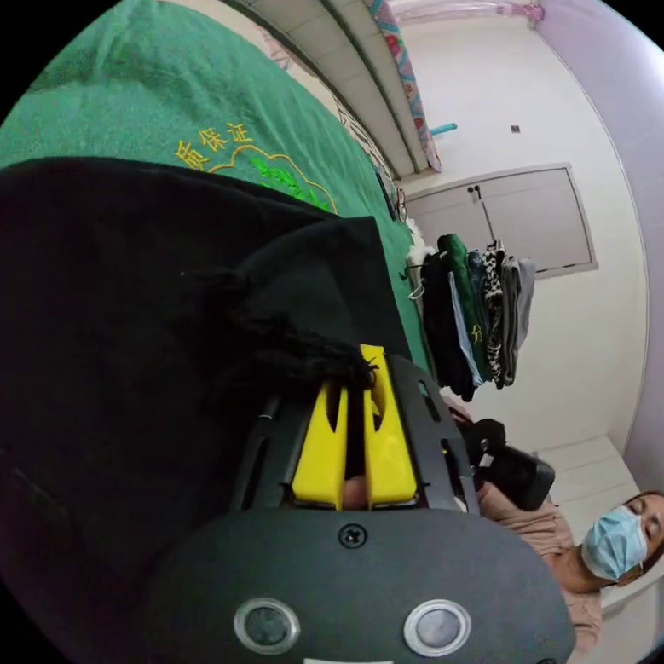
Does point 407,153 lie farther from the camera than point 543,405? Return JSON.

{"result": false}

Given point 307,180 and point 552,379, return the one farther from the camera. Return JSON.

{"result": "point 552,379"}

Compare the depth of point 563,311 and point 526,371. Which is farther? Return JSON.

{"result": "point 526,371"}

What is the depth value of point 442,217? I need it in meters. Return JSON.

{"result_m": 2.09}

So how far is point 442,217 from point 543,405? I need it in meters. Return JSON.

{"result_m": 2.45}

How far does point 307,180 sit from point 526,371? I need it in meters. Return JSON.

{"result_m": 2.90}

